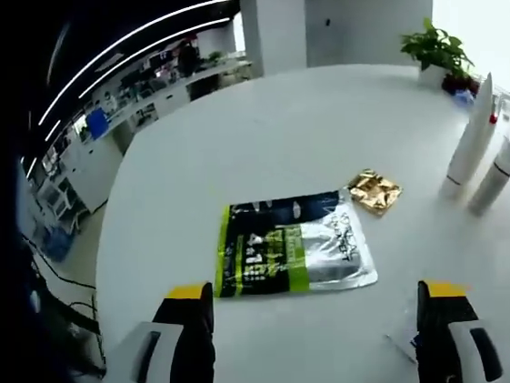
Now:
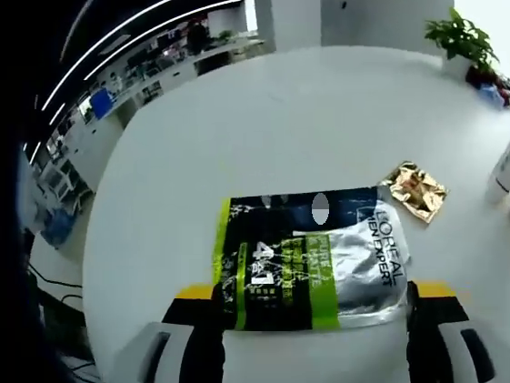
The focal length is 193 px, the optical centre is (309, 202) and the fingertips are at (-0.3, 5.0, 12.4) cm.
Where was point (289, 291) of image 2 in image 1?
[273, 266]
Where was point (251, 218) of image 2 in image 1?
[245, 219]
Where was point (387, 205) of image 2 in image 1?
[347, 203]
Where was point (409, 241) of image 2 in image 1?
[365, 229]
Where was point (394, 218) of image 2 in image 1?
[351, 213]
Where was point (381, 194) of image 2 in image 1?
[342, 195]
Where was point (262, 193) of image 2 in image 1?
[252, 200]
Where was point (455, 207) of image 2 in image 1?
[411, 202]
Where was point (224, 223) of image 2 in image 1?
[225, 223]
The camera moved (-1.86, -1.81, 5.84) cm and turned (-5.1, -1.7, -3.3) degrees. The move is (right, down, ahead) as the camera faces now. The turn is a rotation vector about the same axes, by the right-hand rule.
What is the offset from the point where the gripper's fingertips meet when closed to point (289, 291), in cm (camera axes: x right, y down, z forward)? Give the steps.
Same point in image 1: (273, 266)
Lens distortion: small
With the camera's turn undone = (273, 266) rotated by (5.1, 1.7, 3.3) degrees = (277, 245)
Disparity in y = 245 − 291 = -46 px
Pixels from centre = 245 − 202 = 43 px
Depth = (focal length × move down − pixels from centre × move ahead) ÷ disparity = (193 × (-1.81) − 43 × 5.84) ÷ (-46) = (-349.33 − 251.12) ÷ (-46) = -600.45 ÷ (-46) = 13.1 cm
Right of the camera ≈ -1.5 cm
Down from the camera ≈ 6.5 cm
From the fingertips = (right, down, depth) − fingertips = (-1.5, 6.5, 13.1) − (-0.3, 5.0, 12.4) = (-1.2, 1.5, 0.7) cm
If I closed now, would that point be between the fingertips? maybe
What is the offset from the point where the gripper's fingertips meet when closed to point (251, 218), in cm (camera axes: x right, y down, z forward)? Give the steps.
Same point in image 1: (245, 219)
Lens distortion: small
With the camera's turn undone = (245, 219) rotated by (5.1, 1.7, 3.3) degrees = (251, 198)
Disparity in y = 198 − 218 = -20 px
Pixels from centre = 198 − 202 = -4 px
Depth = (focal length × move down − pixels from centre × move ahead) ÷ disparity = (193 × (-1.81) − (-4) × 5.84) ÷ (-20) = (-349.33 − (-23.36)) ÷ (-20) = -325.97 ÷ (-20) = 16.3 cm
Right of the camera ≈ -5.1 cm
Down from the camera ≈ 1.5 cm
From the fingertips = (right, down, depth) − fingertips = (-5.1, 1.5, 16.3) − (-0.3, 5.0, 12.4) = (-4.8, -3.5, 3.9) cm
If I closed now, would that point be between the fingertips? no
